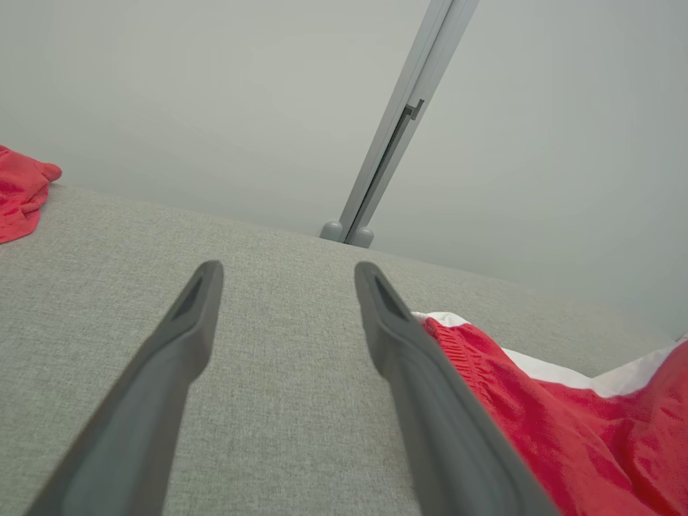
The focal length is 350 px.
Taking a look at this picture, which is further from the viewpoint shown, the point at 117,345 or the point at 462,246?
the point at 462,246

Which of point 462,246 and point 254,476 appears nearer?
point 254,476

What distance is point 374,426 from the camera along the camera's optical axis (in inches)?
9.13

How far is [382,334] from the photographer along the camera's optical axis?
0.270 feet

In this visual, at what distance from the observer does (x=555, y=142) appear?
668 mm

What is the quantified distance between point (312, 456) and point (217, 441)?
0.055 meters

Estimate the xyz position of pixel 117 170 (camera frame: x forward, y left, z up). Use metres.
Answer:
(0.588, 0.415, 0.161)

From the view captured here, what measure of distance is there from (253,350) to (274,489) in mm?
88

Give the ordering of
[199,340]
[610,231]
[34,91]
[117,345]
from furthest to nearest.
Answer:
[610,231] → [34,91] → [117,345] → [199,340]

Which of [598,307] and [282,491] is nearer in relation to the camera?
[282,491]

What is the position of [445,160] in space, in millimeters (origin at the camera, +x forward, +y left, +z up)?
(667, -185, 181)

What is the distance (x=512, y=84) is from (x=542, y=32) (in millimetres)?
81

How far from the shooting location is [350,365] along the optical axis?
0.867ft

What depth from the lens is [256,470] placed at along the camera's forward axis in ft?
0.604

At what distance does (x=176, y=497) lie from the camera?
0.527 feet

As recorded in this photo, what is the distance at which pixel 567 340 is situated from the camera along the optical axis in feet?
1.358

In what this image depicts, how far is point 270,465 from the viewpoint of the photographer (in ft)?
0.620

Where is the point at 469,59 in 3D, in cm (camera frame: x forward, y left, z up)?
(56.6, -19.8, 31.5)

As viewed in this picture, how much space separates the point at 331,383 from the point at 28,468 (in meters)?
0.172

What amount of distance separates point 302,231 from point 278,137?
0.198 metres

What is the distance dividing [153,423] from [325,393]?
190 mm

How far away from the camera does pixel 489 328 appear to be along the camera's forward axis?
37.1cm

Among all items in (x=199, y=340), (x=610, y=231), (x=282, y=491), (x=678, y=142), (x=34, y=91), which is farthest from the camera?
(x=610, y=231)
